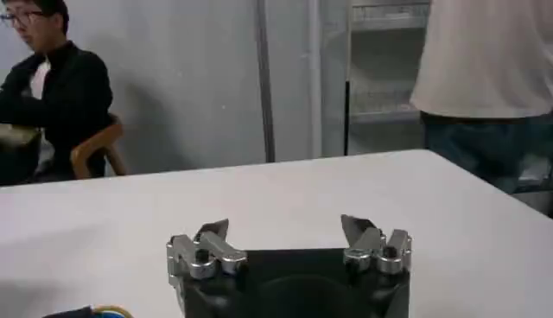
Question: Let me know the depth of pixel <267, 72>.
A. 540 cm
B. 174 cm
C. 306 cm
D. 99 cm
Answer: B

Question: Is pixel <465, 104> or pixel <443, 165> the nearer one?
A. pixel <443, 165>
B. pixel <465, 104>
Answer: A

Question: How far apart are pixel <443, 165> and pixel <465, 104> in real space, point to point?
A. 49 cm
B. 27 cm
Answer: B

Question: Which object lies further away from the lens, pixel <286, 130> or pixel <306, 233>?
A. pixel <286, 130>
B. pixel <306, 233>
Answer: A

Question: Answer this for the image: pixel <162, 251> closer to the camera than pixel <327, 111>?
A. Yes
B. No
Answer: A

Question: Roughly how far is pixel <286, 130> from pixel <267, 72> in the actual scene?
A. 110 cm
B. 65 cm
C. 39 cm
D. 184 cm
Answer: C

